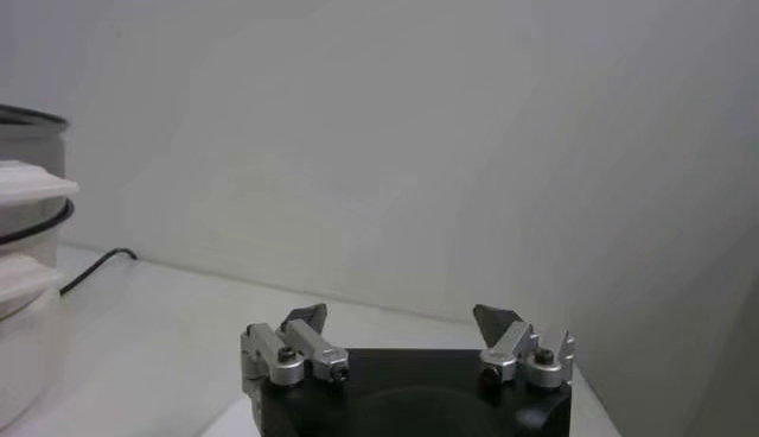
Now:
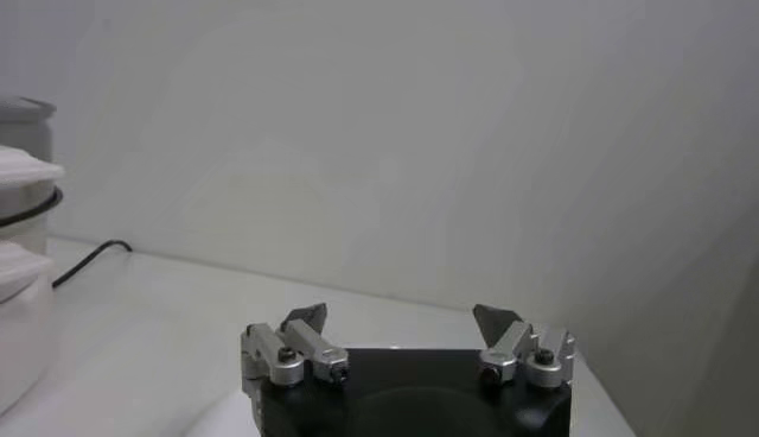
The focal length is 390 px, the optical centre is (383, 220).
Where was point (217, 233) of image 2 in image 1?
[221, 242]
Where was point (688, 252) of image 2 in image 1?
[687, 264]
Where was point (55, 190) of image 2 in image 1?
[67, 203]
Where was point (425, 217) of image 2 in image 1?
[425, 228]
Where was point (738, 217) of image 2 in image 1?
[736, 230]
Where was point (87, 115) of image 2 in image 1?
[95, 126]
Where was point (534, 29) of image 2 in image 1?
[533, 44]
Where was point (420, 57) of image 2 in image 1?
[421, 71]
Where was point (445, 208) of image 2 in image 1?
[445, 219]
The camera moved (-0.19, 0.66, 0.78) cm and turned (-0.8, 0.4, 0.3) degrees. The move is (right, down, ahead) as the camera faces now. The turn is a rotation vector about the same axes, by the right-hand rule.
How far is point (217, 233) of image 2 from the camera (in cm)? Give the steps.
In image 1: (221, 242)
Lens distortion: small
Without the rotation = (221, 242) rotated by (0.8, -0.4, -0.3) degrees = (218, 237)
Parallax in y = 237 - 233 = 4 px, too small to triangulate
Estimated depth ≈ 58.4 cm
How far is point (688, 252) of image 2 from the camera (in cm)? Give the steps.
In image 1: (687, 264)
Lens distortion: small
Without the rotation = (687, 264) rotated by (0.8, -0.4, -0.3) degrees = (682, 257)
Parallax in x = 682 - 688 = -6 px, too small to triangulate
Estimated depth ≈ 51.5 cm
